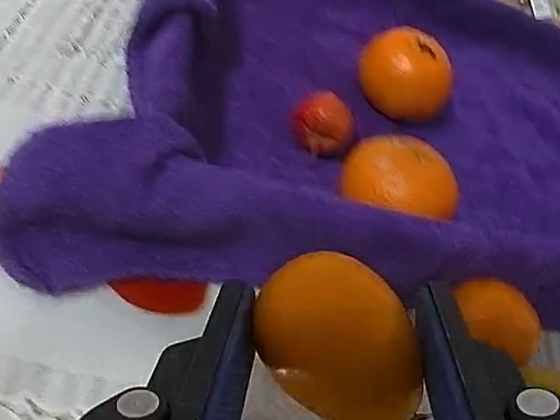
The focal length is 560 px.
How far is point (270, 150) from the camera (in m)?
0.213
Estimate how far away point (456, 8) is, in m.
0.338
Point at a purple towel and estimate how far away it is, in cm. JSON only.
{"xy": [254, 12], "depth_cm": 27.6}
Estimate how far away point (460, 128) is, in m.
0.275
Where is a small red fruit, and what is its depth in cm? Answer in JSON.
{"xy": [321, 119], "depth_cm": 21.1}
